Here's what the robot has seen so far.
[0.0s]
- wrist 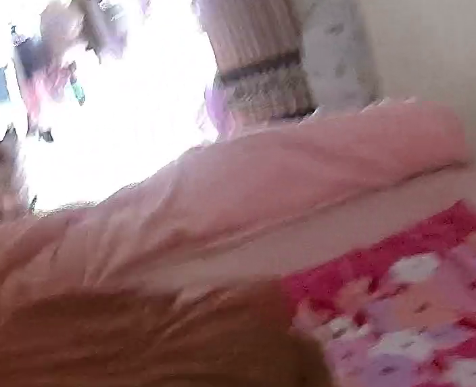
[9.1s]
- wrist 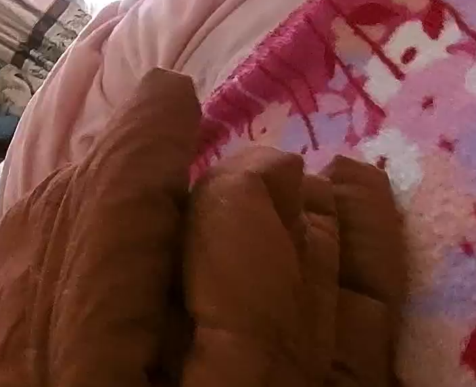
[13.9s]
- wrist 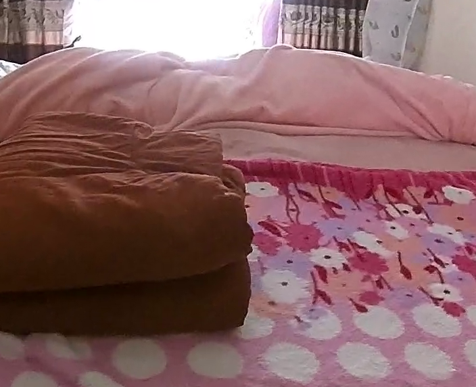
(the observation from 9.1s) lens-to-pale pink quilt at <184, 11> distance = 0.66 m
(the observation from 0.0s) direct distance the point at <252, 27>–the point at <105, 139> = 1.23 m
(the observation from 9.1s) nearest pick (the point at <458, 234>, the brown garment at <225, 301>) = the brown garment at <225, 301>
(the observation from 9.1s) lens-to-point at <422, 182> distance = 0.17 m
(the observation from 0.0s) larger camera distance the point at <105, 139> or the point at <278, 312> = the point at <105, 139>
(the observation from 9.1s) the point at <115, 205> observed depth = 0.11 m
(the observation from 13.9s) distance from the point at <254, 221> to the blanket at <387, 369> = 0.26 m
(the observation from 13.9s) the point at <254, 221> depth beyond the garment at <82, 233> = 0.24 m
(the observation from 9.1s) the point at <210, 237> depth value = 0.10 m
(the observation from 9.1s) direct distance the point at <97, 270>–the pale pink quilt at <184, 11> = 0.62 m
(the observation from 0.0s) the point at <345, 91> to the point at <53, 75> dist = 1.87 m
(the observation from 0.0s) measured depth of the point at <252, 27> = 2.58 m
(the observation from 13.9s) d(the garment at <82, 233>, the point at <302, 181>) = 0.41 m
